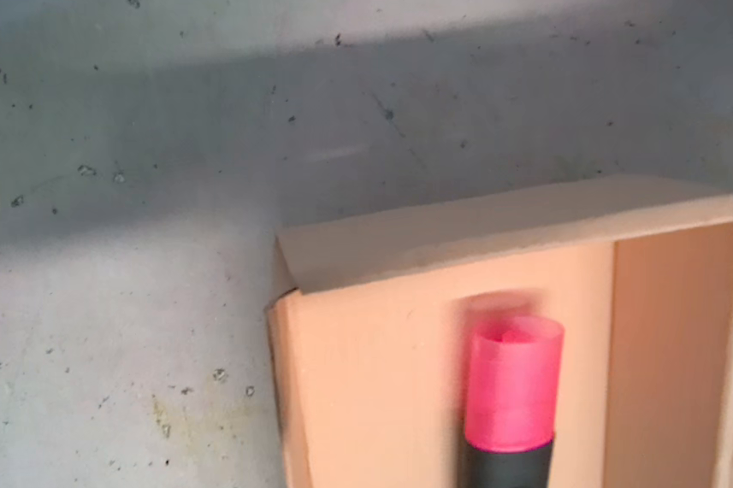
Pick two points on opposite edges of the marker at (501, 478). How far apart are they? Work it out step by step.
Actual size ≈ 2.7 cm
Edge pixels: (460, 475), (547, 483)
Size in pixels = √((547 − 460)² + (483 − 475)²) = 87 px
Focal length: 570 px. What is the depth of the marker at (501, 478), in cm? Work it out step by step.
Distance from the camera = focal length × actual size ÷ size in pixels = 570 × 2.7 ÷ 87 = 17.7 cm
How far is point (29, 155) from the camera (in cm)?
16.8
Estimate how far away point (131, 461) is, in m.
0.181
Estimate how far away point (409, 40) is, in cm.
18.4
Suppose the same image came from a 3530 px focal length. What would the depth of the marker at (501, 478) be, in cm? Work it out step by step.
Distance from the camera = focal length × actual size ÷ size in pixels = 3530 × 2.7 ÷ 87 = 109.6 cm
